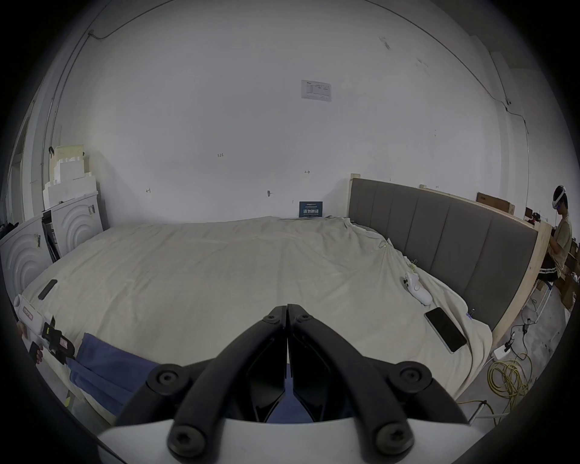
<question>Pixel (146, 185) is less than 88 inches from camera, true?</question>
<answer>yes</answer>
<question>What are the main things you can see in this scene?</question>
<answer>There is a large surface covered with a beige sheet, a grey padded panel, dark phone-like objects, blue cloth, white machines on the left, a yellow cable and a person on the right.</answer>
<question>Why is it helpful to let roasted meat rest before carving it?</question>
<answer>Resting helps the meat hold on to its juices so that less runs out when it is cut.</answer>
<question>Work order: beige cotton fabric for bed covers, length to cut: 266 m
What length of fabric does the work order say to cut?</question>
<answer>266 m</answer>
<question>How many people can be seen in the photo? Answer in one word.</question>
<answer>One</answer>
<question>Check which of pixel (164, 223) and the grey headboard @ (439, 238) is farther from the camera.</question>
<answer>Pixel (164, 223) is further away.</answer>
<question>I'm wondering how far pixel (146, 185) is from the spot @ (416, 287). In inches, please.</question>
<answer>Roughly 67.9 inches in a straight line.</answer>
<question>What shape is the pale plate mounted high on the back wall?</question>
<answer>It is a rectangle.</answer>
<question>Tell me how far it is between the grey headboard @ (439, 238) and pixel (263, 166). In inches, please.</question>
<answer>The distance is about 42.5 inches.</answer>
